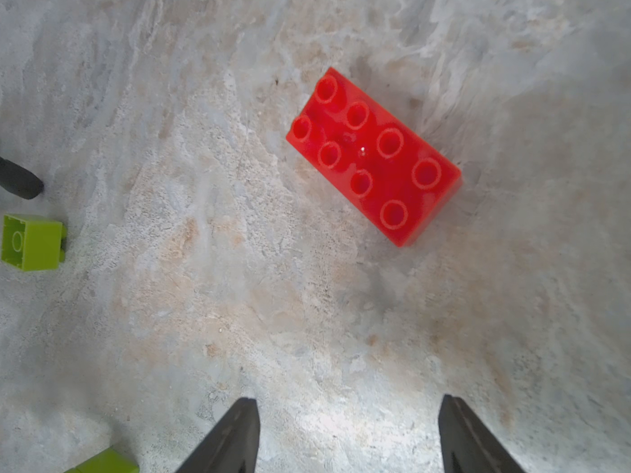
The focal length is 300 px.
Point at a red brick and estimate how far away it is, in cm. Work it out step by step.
Position in the image: (372, 157)
Opposite edges: (304, 107), (436, 214)
Apparent size = √((436 - 304)² + (214 - 107)²) = 170 px
Physical size ≈ 6.4 cm
Distance from the camera = focal length × physical size / apparent size = 300 × 6.4 / 170 = 11.3 cm
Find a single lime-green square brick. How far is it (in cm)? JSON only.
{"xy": [32, 244], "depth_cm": 20.2}
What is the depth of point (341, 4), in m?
0.14
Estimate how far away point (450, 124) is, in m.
0.12
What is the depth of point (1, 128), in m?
0.26
